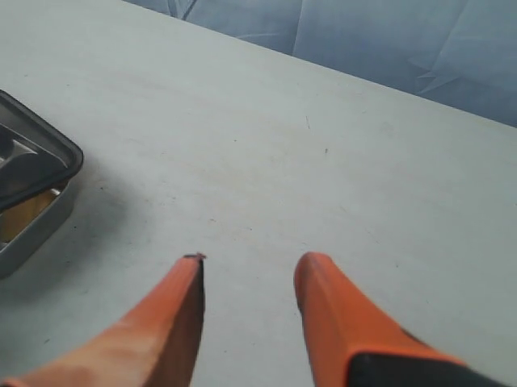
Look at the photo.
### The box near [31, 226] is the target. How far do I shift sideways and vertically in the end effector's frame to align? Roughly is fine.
left: 22 cm, down: 12 cm

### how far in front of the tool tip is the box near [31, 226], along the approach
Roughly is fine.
26 cm

